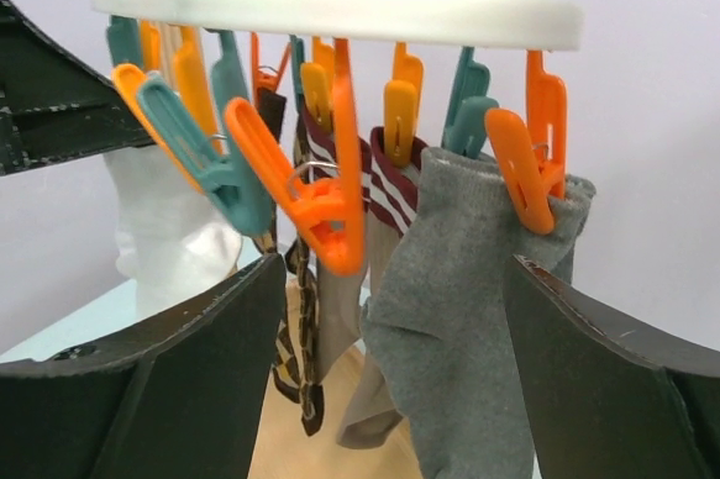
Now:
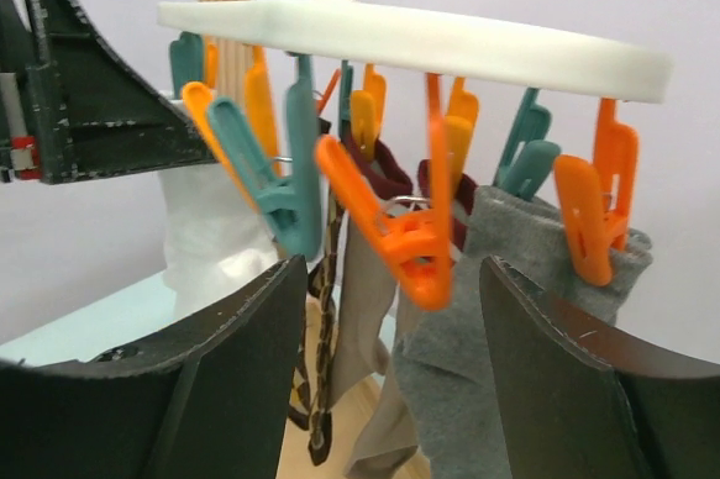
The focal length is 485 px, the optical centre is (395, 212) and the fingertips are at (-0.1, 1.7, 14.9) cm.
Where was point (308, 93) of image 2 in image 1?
[235, 69]
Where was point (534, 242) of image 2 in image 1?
[478, 197]
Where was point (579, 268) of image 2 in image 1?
[523, 219]
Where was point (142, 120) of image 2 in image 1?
[86, 102]
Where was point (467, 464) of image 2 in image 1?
[443, 419]
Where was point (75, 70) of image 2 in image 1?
[7, 56]
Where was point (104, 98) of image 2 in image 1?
[43, 82]
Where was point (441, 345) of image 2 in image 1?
[402, 305]
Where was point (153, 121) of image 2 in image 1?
[98, 102]
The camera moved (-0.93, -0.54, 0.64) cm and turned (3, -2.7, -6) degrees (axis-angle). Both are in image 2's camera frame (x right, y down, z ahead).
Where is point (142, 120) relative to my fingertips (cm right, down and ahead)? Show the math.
Same point in image 1: (86, 102)
Lens distortion: too large to triangulate
Depth ≈ 23.3 cm
Right of the camera ≈ -12.3 cm
Down from the camera ≈ -4.5 cm
From the fingertips = (right, down, depth) − fingertips = (-12.3, -4.5, 23.3) − (-0.1, 1.7, 14.9) = (-12.2, -6.2, 8.4) cm
Is that point where the fingertips would close? no
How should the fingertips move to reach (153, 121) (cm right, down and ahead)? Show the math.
Same point in image 1: (98, 102)
Lens distortion: too large to triangulate
Depth ≈ 23.7 cm
Right of the camera ≈ -12.0 cm
Down from the camera ≈ -4.5 cm
From the fingertips = (right, down, depth) − fingertips = (-12.0, -4.5, 23.7) − (-0.1, 1.7, 14.9) = (-11.9, -6.2, 8.8) cm
Is that point where the fingertips would close? no
